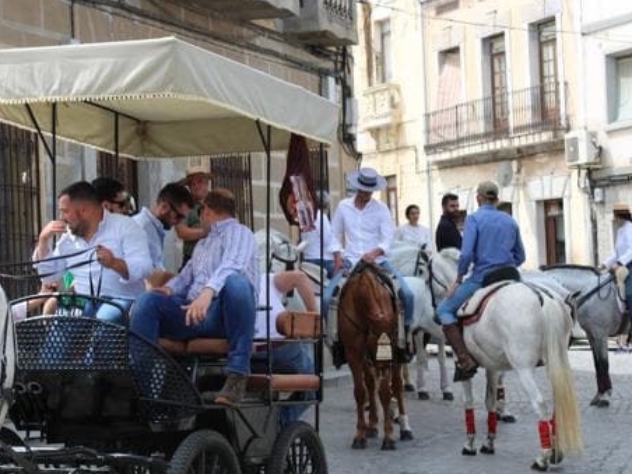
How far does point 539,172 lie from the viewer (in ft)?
113

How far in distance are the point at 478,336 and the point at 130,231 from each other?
423 centimetres

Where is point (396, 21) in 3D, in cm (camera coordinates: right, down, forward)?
(222, -595, 3941)

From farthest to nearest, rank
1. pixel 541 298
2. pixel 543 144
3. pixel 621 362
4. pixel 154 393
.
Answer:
pixel 543 144
pixel 621 362
pixel 541 298
pixel 154 393

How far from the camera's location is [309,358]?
27.4 feet

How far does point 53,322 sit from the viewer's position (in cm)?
715

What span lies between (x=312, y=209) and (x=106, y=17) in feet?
21.4

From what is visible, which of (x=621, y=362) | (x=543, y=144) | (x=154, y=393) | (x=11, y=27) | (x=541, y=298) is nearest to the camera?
(x=154, y=393)

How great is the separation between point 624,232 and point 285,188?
801 cm

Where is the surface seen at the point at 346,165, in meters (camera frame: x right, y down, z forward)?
(0.44, -1.04, 20.79)

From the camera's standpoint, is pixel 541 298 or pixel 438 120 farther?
pixel 438 120

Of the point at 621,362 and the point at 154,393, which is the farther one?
the point at 621,362

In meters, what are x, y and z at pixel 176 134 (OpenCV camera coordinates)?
(-0.93, -0.68, 9.55)

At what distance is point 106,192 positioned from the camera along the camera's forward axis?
8082 mm

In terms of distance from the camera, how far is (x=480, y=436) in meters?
12.6

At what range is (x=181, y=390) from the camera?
707 centimetres

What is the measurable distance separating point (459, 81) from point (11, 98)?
3072cm

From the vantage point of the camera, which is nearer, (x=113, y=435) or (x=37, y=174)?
(x=113, y=435)

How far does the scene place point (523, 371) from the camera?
35.6 feet

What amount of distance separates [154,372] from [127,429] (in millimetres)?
367

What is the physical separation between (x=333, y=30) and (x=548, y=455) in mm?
9437

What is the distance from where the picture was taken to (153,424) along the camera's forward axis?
7.13 meters

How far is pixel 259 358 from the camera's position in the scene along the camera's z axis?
797cm
